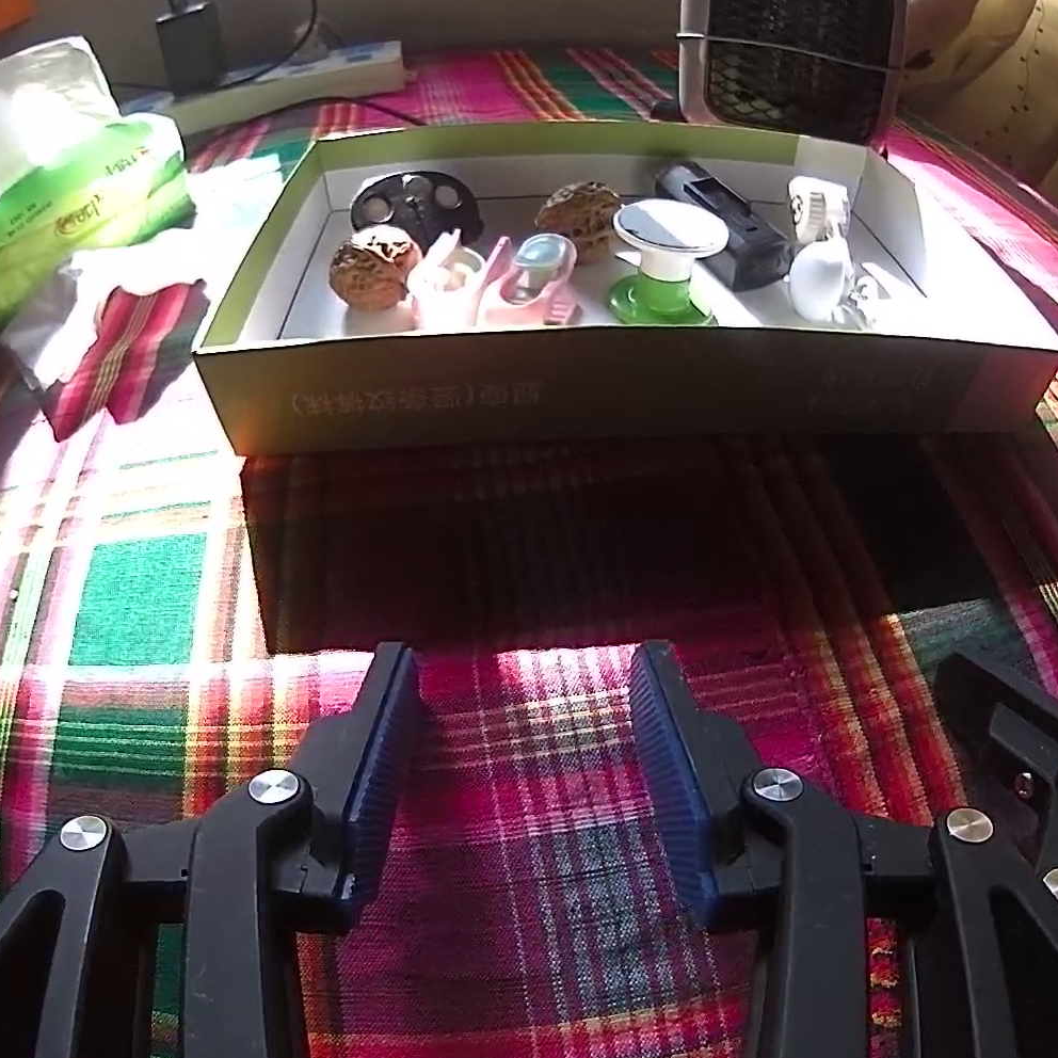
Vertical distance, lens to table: 122 mm.
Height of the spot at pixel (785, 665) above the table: 0 mm.
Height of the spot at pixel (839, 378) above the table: 24 mm.
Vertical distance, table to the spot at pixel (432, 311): 16 mm.
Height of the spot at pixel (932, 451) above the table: 0 mm.
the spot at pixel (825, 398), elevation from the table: 17 mm.
